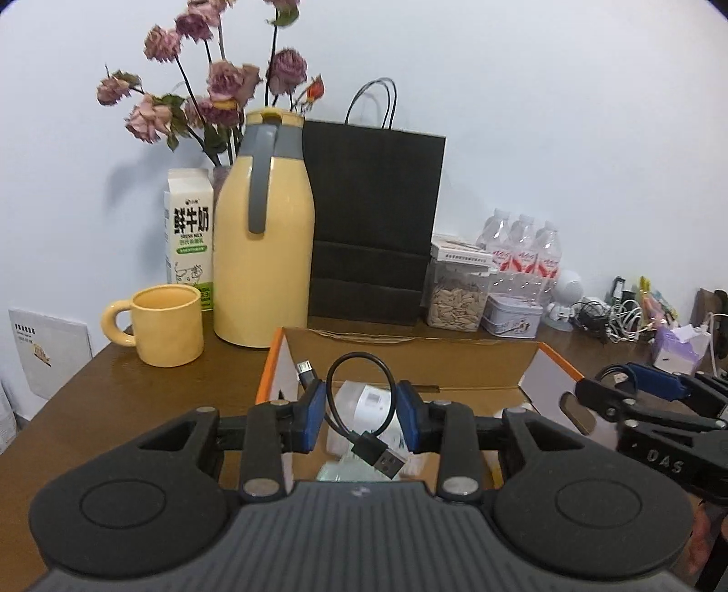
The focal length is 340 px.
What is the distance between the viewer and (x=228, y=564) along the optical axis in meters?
0.037

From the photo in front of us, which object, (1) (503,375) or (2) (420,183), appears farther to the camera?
(2) (420,183)

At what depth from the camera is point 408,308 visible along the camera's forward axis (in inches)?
22.74

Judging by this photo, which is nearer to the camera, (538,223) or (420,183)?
(420,183)

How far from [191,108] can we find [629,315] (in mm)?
1020

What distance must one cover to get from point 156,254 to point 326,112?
46.4cm

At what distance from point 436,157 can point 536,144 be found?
29.5cm

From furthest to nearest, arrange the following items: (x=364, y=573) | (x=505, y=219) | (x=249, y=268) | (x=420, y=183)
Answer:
(x=505, y=219), (x=420, y=183), (x=249, y=268), (x=364, y=573)

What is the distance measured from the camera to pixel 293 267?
1.407 ft

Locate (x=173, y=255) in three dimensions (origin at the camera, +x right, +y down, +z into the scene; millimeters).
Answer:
(-291, -75, 465)

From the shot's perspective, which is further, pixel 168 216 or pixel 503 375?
pixel 168 216

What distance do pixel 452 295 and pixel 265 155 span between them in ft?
1.249

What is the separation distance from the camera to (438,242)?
0.554 m

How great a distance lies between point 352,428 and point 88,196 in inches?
31.53

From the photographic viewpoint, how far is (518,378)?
1.354ft

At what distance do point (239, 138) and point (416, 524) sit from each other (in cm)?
54.5

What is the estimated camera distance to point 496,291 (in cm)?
64.5

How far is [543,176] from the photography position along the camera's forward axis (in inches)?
24.56

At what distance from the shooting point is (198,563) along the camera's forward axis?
0.118ft

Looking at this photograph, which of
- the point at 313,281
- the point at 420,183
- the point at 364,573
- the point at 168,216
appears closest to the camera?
the point at 364,573

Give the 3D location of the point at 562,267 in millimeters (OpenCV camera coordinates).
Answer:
(469, -86, 697)

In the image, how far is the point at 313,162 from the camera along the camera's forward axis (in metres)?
0.512

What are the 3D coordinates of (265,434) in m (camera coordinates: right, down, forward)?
(-0.025, 0.033, 0.080)
